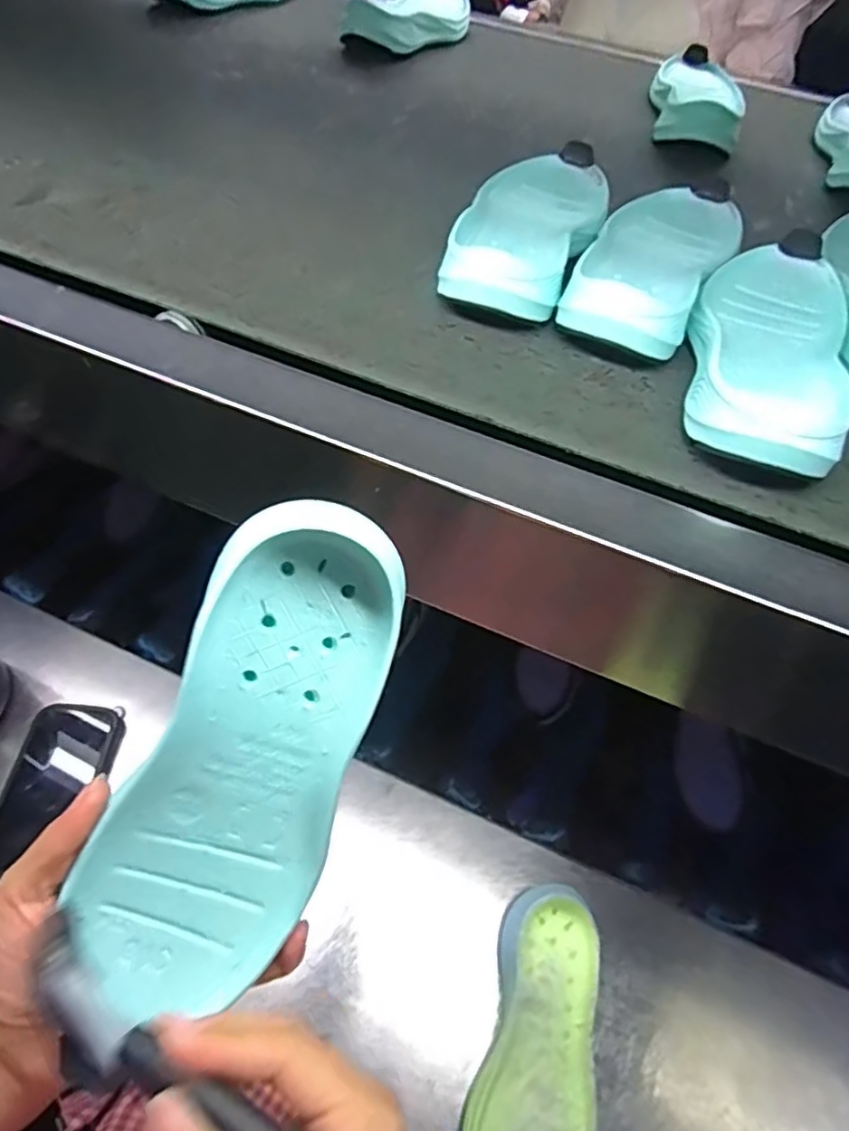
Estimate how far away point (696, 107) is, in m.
0.601
